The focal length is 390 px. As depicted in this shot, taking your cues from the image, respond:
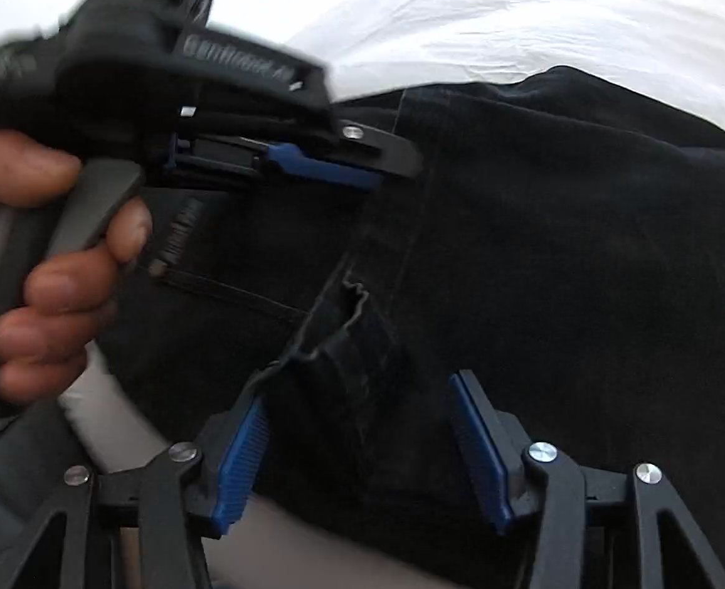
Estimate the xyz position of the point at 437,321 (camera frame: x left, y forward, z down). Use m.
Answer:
(-0.033, 0.166, 0.012)

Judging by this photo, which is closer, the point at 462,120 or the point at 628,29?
the point at 462,120

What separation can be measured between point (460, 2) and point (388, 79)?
0.739 feet

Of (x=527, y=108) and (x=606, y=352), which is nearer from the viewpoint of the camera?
(x=606, y=352)

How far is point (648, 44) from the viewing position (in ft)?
0.81

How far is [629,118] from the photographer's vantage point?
17.3 cm

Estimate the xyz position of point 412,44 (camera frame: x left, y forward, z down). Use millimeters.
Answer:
(-52, 333, -255)

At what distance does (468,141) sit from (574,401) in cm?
14.0

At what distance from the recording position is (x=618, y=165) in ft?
0.53

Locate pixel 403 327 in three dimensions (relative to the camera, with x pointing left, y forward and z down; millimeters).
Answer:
(-18, 168, 14)

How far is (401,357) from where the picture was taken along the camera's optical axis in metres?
0.16

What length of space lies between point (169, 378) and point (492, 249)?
0.613ft

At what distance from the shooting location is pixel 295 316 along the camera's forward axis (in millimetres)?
190

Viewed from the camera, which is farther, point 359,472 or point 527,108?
point 527,108

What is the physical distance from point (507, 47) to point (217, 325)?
34.1cm

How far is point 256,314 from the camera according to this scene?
0.646ft

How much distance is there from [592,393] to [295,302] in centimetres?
14.5

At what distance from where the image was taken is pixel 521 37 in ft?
0.98

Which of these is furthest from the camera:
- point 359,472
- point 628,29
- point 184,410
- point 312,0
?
point 312,0

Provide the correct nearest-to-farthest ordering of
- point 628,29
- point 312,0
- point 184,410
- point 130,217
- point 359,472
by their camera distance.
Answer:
point 130,217 < point 359,472 < point 184,410 < point 628,29 < point 312,0

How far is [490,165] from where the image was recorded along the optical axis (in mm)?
185

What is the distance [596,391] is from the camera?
13.1cm

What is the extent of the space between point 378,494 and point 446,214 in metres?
0.13
